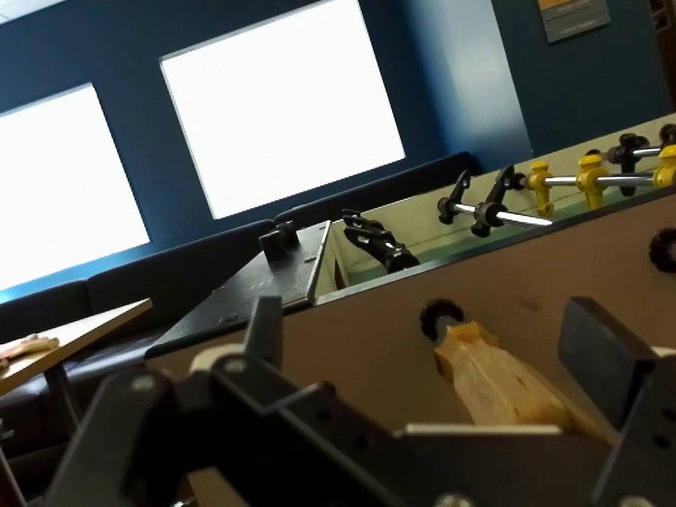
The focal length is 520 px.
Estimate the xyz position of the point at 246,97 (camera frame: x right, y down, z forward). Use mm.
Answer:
(-607, -1029, 3394)

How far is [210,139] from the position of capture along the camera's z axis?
3.41m

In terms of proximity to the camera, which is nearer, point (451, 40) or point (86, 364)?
point (86, 364)

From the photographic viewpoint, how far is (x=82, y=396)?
2.19 metres

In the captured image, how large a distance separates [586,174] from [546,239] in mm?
505

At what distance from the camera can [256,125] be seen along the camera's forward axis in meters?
3.41

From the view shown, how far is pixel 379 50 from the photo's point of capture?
3.36 meters

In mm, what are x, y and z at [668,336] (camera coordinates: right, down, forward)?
(218, 55, 349)

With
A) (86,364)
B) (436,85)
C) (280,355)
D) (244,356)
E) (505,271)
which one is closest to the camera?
(244,356)

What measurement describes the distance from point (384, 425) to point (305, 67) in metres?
3.32

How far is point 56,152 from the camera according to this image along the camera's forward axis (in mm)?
3380

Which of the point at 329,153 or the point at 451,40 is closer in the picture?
the point at 451,40

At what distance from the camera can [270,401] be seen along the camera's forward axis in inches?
3.84

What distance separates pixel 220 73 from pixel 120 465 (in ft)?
11.77

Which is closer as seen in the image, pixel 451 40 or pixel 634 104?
pixel 634 104

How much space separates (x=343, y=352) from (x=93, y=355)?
95.24 inches

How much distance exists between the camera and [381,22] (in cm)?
334.5

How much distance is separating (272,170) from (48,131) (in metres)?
1.49

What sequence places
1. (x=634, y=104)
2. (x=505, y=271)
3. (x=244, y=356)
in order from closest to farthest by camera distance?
1. (x=244, y=356)
2. (x=505, y=271)
3. (x=634, y=104)

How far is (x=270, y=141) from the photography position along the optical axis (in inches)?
134.75

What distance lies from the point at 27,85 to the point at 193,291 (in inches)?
72.81

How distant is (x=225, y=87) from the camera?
11.105 ft

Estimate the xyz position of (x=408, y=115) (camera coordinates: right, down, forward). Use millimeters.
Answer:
(454, -897, 3380)
